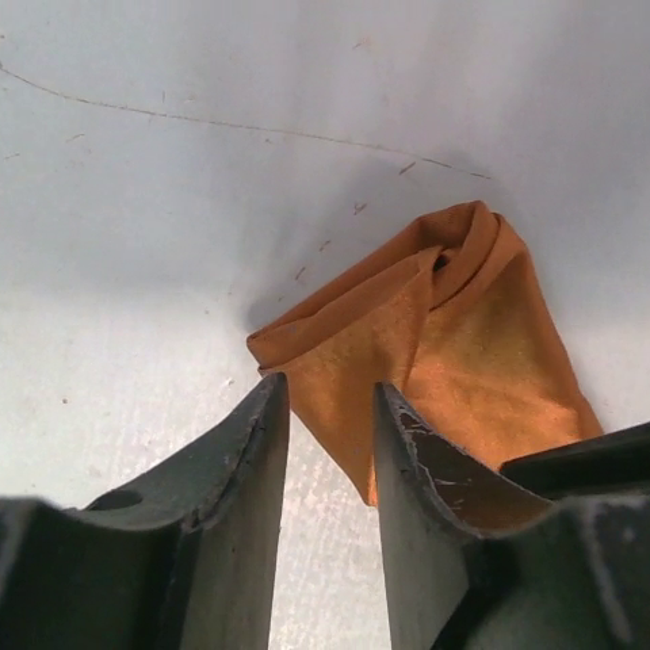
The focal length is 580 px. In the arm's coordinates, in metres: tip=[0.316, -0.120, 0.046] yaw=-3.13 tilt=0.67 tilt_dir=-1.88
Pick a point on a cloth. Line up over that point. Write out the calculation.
Cloth: at (431, 321)
Where the gripper would land: (312, 375)
Offset right in the image ≈ 0.037 m
Offset up in the image ≈ 0.013 m
Image right, in the arm's axes = (cos(yaw), sin(yaw)) = (cos(-3.13), sin(-3.13)) = (-1.000, -0.012)
Image up, in the arm's axes = (-sin(yaw), cos(yaw)) = (0.012, -1.000)
Move = offset right × image right + offset up × image up = 0.037 × (-1.000, -0.012) + 0.013 × (0.012, -1.000) = (-0.037, -0.013) m
Target = tip + move = (0.316, -0.120) + (-0.037, -0.013) = (0.279, -0.133) m
Length of the move = √((-0.037)² + (-0.013)²) = 0.039 m
Lined up before moving (within 0.02 m)? 0.039 ≥ 0.02, so no
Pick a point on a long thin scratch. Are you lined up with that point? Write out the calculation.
Long thin scratch: at (64, 95)
Where the gripper would land: (312, 375)
Offset right in the image ≈ -0.061 m
Offset up in the image ≈ 0.076 m
Image right, in the arm's axes = (cos(yaw), sin(yaw)) = (cos(-3.13), sin(-3.13)) = (-1.000, -0.012)
Image up, in the arm's axes = (-sin(yaw), cos(yaw)) = (0.012, -1.000)
Move = offset right × image right + offset up × image up = -0.061 × (-1.000, -0.012) + 0.076 × (0.012, -1.000) = (0.062, -0.075) m
Target = tip + move = (0.316, -0.120) + (0.062, -0.075) = (0.378, -0.195) m
Length of the move = √(0.062² + (-0.075)²) = 0.097 m
Lined up (within 0.02 m)? 0.097 ≥ 0.02, so no
